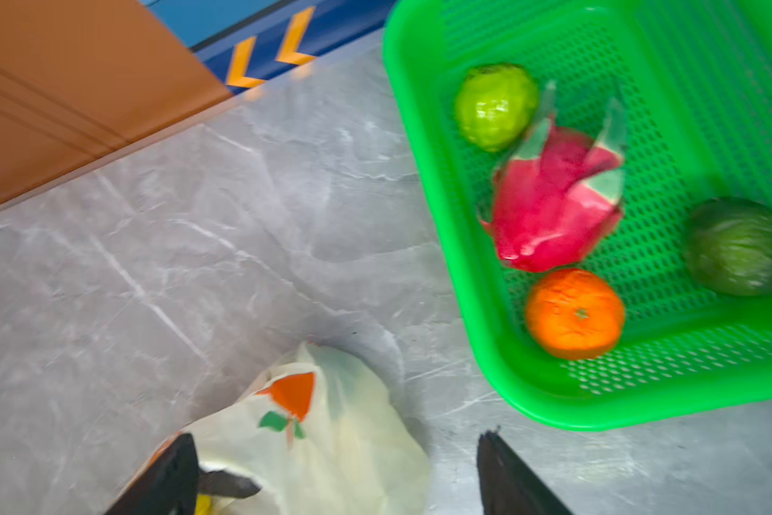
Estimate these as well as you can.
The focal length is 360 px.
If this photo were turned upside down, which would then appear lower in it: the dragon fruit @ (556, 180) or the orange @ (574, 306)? the dragon fruit
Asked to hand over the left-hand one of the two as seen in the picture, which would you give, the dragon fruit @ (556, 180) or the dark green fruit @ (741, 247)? the dragon fruit
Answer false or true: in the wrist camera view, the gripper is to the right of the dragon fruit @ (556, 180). false
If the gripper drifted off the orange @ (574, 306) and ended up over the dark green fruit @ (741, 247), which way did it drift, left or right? right
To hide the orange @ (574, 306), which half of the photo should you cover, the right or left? right
